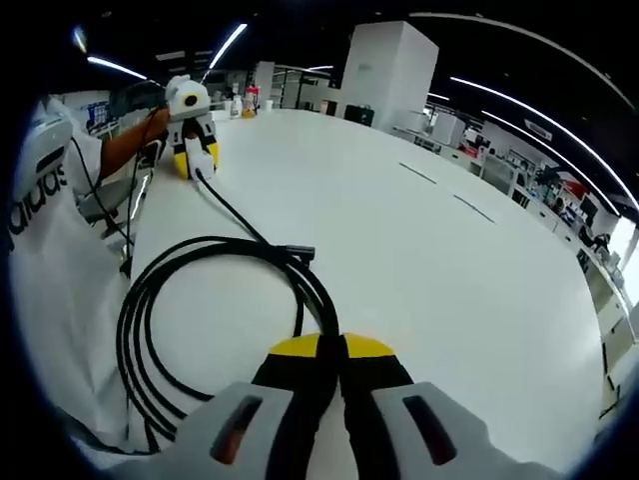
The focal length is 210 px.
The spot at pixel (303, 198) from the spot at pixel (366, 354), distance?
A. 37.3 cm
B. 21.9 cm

B.

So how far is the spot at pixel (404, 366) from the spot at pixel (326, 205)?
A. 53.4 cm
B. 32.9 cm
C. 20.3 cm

C.

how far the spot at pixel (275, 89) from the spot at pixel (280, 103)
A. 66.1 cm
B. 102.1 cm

A.

